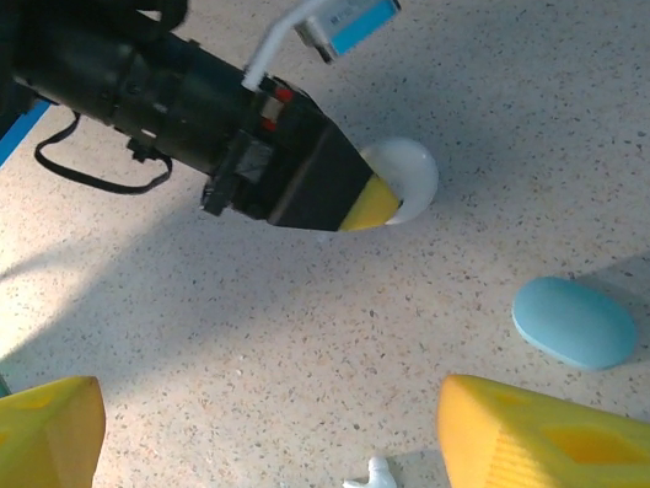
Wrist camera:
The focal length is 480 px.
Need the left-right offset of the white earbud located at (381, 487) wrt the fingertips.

right 67 mm

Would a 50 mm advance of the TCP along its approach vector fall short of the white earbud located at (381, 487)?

yep

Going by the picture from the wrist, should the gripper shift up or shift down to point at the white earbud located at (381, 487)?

down

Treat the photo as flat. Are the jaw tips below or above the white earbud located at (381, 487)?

above

